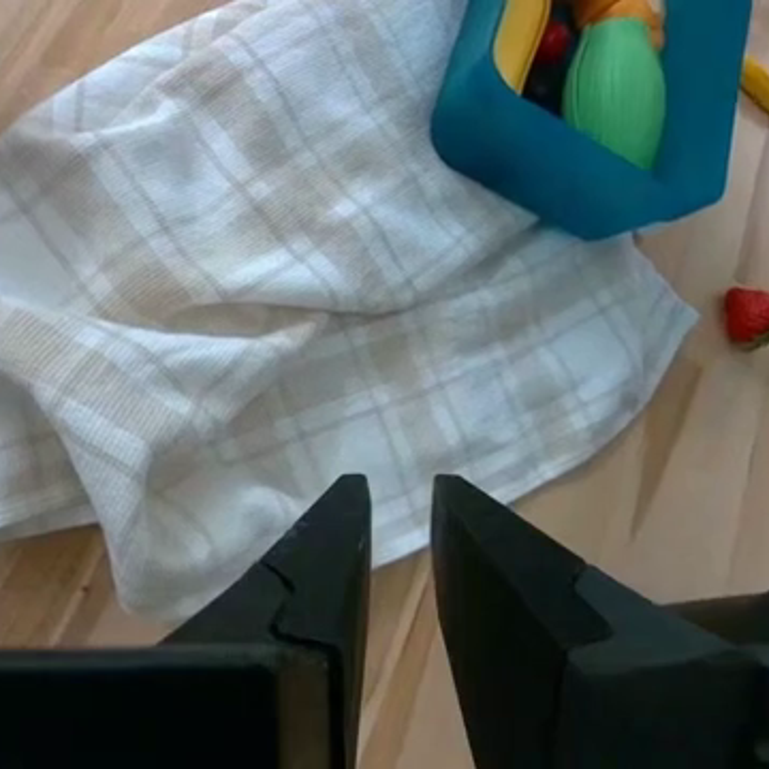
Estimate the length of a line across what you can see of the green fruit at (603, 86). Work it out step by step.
Physical size ≈ 4.8 cm
Edges: (567, 79), (665, 98)
Size in pixels = sqrt((665 - 567)^2 + (98 - 79)^2) = 100 px
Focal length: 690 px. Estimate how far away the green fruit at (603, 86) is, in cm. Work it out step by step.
Depth = focal length * physical size / size in pixels = 690 * 4.8 / 100 = 33.1 cm
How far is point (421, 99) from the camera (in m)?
0.330
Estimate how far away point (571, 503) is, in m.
0.348
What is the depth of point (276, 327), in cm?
26.9
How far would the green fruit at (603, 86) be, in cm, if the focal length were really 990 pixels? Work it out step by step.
Depth = focal length * physical size / size in pixels = 990 * 4.8 / 100 = 47.5 cm
